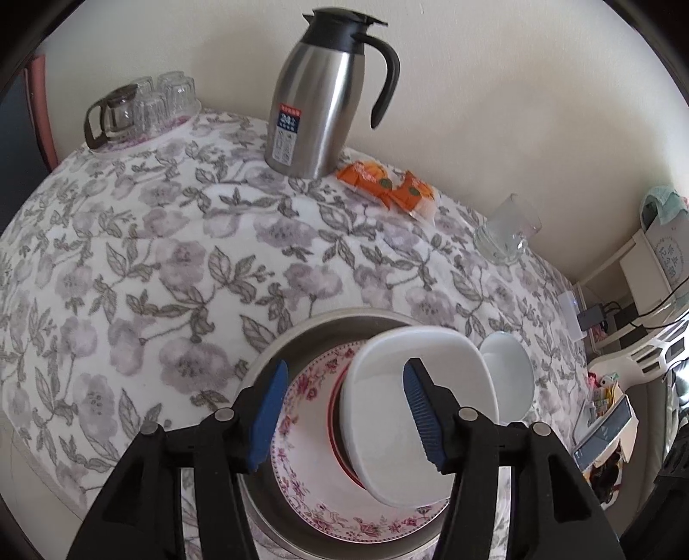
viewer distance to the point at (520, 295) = 41.1 cm
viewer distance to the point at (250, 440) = 6.8 cm
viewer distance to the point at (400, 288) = 33.4 cm
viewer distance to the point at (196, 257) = 27.1 cm
